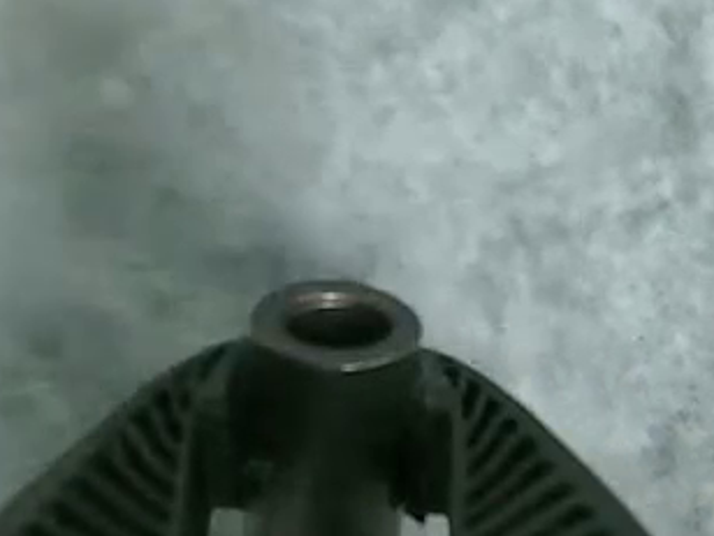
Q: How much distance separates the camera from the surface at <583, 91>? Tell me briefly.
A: Maybe 14.5 cm.
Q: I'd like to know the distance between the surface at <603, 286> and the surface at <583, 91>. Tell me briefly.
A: 2.8 cm
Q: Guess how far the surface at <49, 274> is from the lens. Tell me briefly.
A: Somewhere near 18.3 cm.
